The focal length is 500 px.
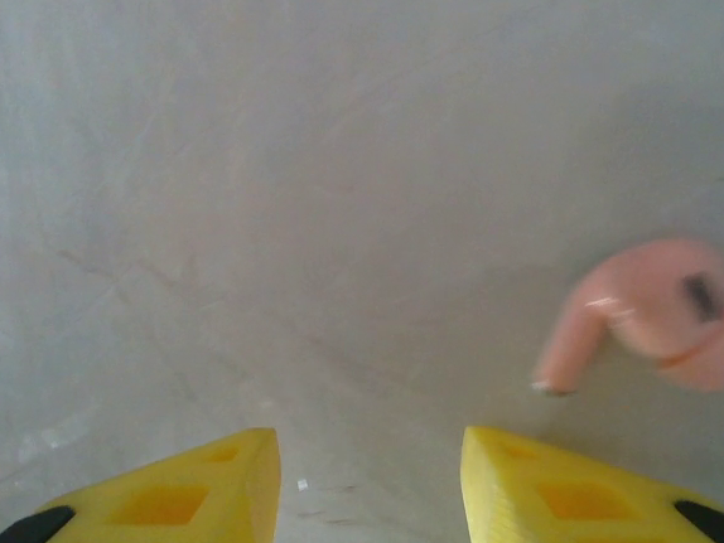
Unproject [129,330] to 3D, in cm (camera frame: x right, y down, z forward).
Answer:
(-6.9, 1.8, 14.6)

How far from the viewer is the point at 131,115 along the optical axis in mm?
128

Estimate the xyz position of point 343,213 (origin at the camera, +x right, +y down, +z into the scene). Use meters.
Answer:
(-0.004, -0.012, 0.101)

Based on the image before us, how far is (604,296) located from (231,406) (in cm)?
9.4

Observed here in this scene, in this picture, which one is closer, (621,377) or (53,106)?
(621,377)

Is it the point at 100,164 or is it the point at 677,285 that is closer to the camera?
the point at 677,285

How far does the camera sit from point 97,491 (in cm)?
6.8

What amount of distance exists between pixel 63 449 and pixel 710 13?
0.219 meters

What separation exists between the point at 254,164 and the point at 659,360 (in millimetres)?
87

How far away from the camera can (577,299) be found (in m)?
0.082

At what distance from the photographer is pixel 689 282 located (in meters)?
0.073

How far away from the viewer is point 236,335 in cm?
12.4

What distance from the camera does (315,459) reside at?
0.388 ft

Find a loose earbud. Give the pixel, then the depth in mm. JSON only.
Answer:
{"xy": [651, 315], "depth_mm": 77}

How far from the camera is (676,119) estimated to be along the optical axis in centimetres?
7.0

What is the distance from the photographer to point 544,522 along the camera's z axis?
59 millimetres

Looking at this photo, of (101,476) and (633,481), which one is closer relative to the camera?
(633,481)
